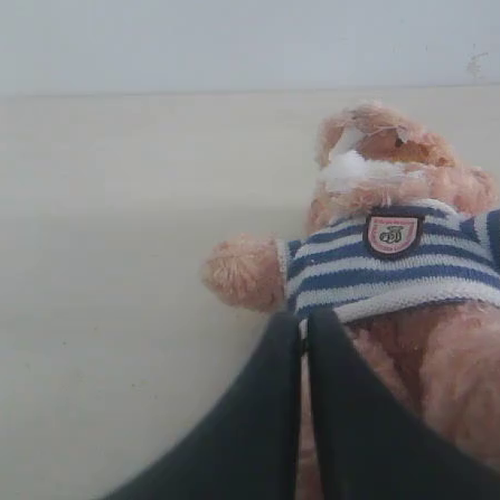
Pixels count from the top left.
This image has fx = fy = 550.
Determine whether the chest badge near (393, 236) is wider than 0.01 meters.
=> Yes
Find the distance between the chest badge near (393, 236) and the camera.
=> Somewhere near 0.29 meters.
